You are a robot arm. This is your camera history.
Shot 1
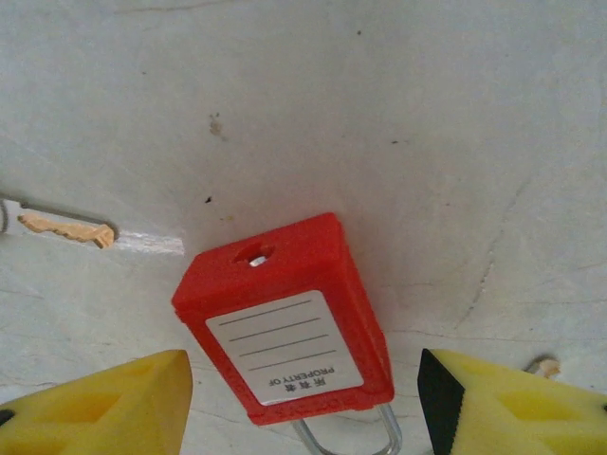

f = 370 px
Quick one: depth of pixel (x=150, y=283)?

About 0.103 m

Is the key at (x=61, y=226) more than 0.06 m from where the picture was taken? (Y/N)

Y

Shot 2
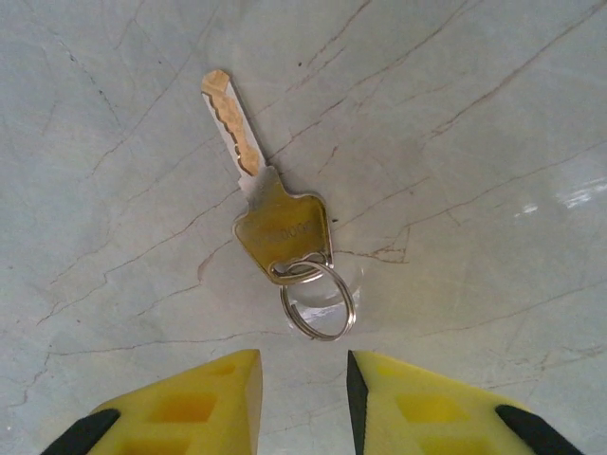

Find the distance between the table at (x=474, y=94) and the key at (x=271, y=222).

About 0.051 m

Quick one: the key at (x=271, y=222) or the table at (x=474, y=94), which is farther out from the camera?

The key

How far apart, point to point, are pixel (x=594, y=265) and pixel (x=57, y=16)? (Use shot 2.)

About 0.127 m

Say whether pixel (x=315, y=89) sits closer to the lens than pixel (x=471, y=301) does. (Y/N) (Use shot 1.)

Y

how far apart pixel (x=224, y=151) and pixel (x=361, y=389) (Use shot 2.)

About 0.060 m

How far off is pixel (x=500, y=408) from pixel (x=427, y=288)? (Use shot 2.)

About 0.032 m

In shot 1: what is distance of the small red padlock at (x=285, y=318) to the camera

About 0.078 m

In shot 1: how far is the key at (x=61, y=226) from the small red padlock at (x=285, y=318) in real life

About 0.064 m

